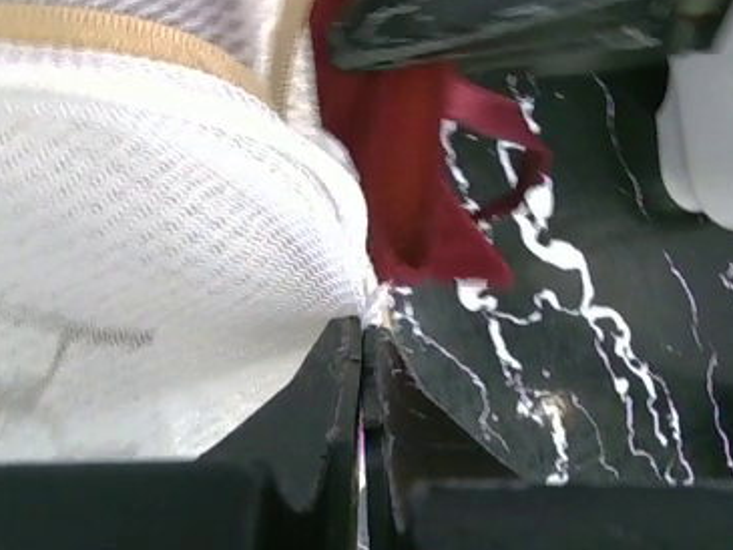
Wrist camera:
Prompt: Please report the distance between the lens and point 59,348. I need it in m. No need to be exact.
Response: 0.19 m

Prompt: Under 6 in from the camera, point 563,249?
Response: no

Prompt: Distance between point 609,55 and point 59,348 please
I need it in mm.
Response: 158 mm

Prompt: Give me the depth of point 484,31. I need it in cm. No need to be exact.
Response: 18 cm

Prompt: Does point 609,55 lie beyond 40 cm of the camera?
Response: no

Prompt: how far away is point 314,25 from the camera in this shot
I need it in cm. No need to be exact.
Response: 20 cm

